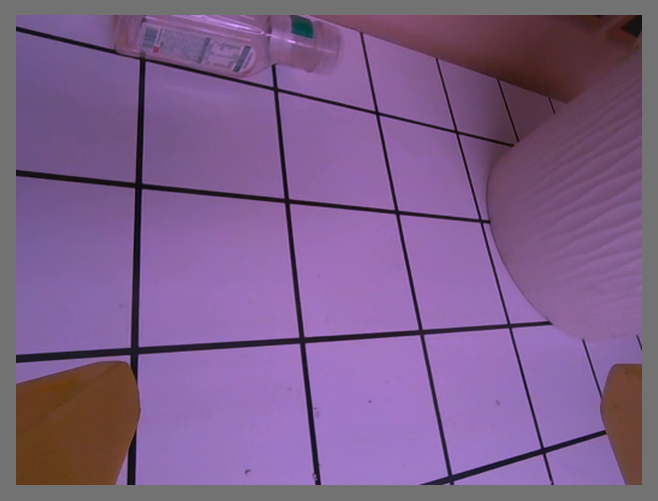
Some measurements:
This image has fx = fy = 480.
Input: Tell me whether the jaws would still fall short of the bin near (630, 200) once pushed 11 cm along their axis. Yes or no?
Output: yes
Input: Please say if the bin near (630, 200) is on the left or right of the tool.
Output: right
